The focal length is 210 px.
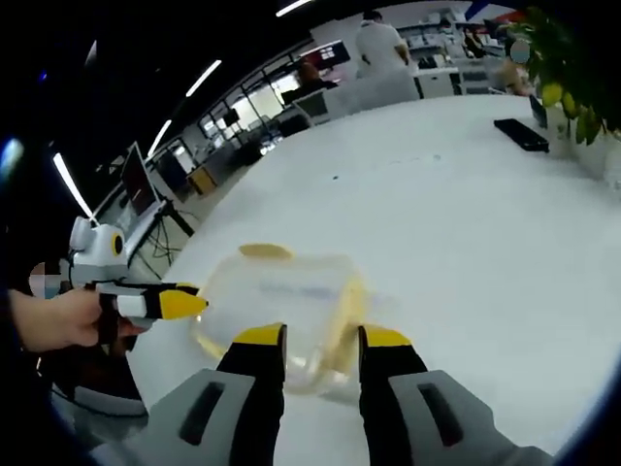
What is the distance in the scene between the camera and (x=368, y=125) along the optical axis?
0.595 metres

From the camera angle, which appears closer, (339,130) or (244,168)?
(339,130)

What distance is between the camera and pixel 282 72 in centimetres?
395.4

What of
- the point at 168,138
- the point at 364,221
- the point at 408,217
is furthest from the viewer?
the point at 168,138

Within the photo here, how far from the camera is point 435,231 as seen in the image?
0.701 ft

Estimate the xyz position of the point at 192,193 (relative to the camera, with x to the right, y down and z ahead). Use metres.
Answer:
(-3.349, -1.128, 4.653)

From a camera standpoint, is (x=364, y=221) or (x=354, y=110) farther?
(x=354, y=110)

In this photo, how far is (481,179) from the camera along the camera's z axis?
0.229 meters

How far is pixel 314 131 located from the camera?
849mm

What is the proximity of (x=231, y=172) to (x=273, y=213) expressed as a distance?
4.930 m

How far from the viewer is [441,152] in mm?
318

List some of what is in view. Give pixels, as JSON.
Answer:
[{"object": "container", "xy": [280, 286]}]

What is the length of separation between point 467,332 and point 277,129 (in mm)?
5065

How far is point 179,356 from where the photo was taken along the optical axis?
0.782 ft

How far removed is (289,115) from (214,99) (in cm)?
239.7

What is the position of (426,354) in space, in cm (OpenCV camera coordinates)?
(8.9, 9.8, 13.3)

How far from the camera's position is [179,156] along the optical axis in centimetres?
430.7

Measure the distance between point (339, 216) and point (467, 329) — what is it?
236 mm
